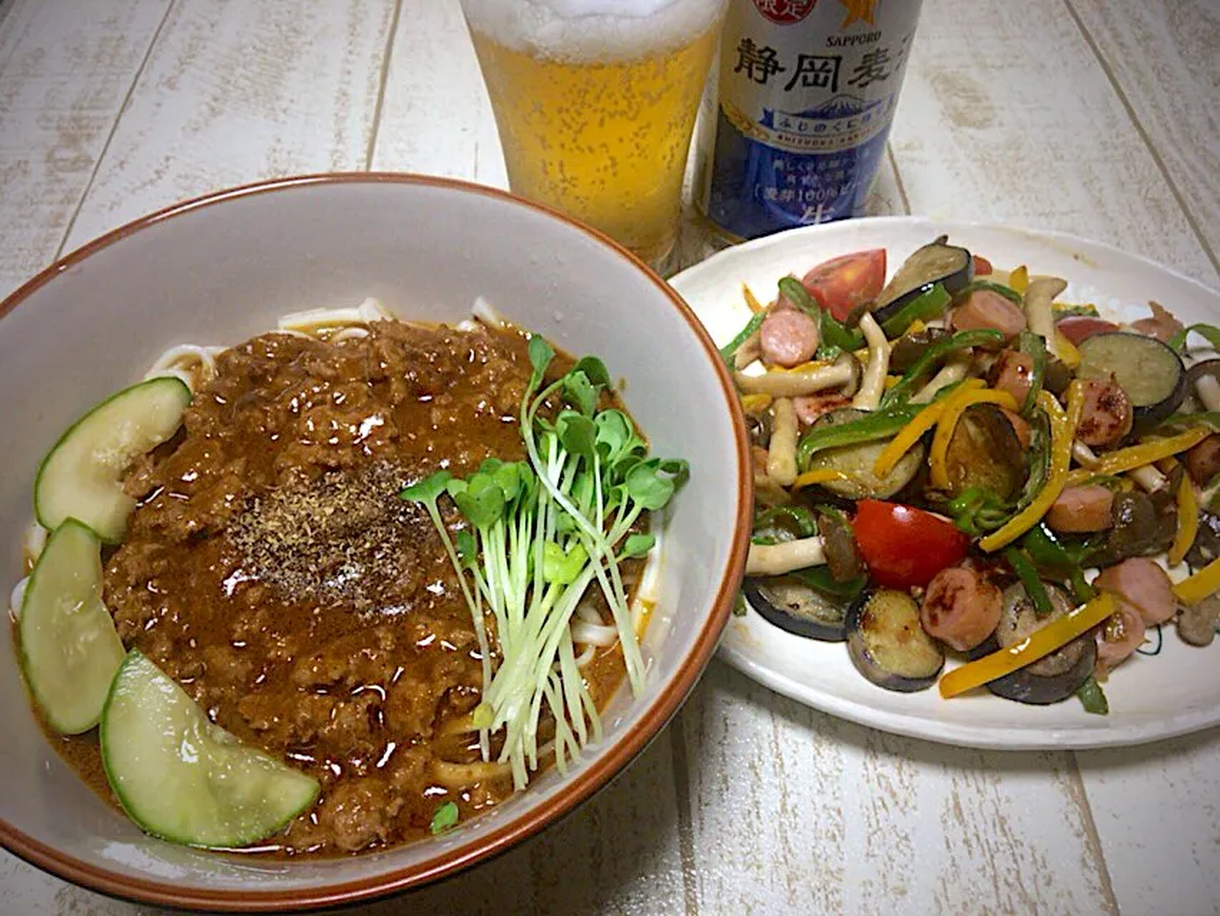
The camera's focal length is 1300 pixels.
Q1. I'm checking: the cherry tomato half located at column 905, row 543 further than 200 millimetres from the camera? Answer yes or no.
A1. Yes

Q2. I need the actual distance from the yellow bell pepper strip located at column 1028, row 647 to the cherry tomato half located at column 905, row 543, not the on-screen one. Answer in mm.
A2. 44 millimetres

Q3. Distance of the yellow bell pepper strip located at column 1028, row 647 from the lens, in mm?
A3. 365 millimetres

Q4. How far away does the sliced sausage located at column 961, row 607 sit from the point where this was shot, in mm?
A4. 368 millimetres

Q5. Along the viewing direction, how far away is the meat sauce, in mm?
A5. 345 millimetres

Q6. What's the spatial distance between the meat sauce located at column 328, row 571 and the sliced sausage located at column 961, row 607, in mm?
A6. 176 millimetres

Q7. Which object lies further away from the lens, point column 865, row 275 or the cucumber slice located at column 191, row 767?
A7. Point column 865, row 275

